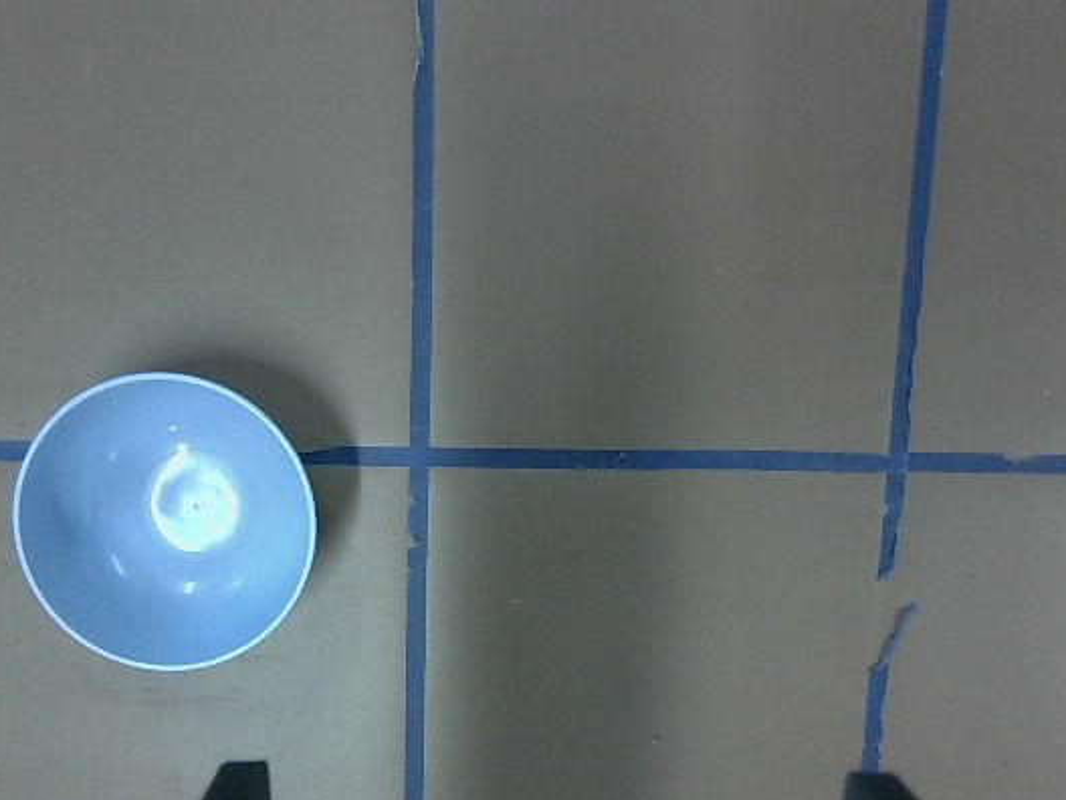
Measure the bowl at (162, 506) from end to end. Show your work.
Real size ≈ 13.4 cm
Endpoints: (13, 522), (313, 522)
Apparent size = 313 - 13 = 300 px
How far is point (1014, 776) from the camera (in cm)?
49.2
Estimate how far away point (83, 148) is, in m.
0.45
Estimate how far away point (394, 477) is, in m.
0.47
